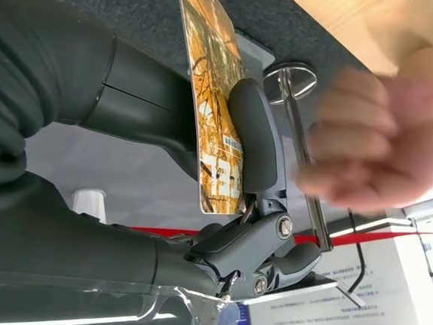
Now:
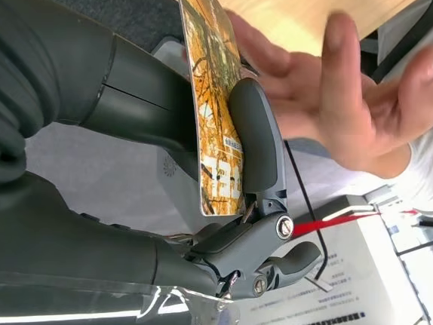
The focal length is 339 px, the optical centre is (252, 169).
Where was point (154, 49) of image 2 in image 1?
hidden
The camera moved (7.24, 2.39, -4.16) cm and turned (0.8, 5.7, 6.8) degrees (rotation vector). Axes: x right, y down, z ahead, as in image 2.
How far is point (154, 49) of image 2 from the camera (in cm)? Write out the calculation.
Match in image 1: hidden, so can't triangulate
Estimated depth ≈ 164.3 cm
